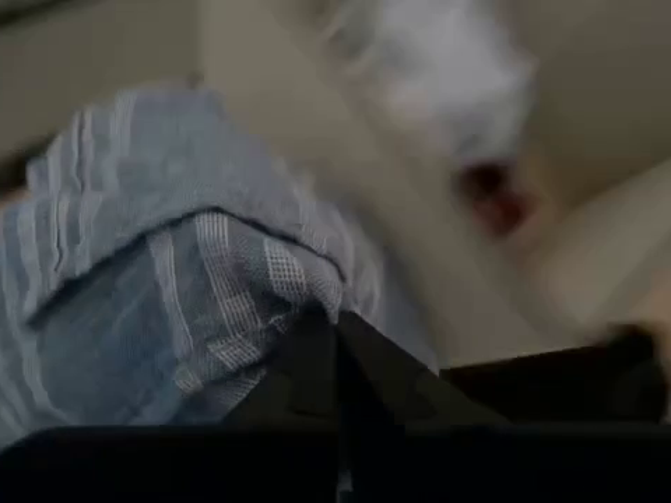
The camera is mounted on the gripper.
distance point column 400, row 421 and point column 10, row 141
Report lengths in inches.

16.6 inches.

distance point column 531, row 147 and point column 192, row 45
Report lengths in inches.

13.8 inches.

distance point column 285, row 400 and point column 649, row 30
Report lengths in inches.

16.7 inches.

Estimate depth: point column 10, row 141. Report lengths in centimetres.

35.4 centimetres.

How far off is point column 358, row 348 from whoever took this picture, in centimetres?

8.4 centimetres.

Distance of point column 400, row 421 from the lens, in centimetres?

6.2 centimetres.

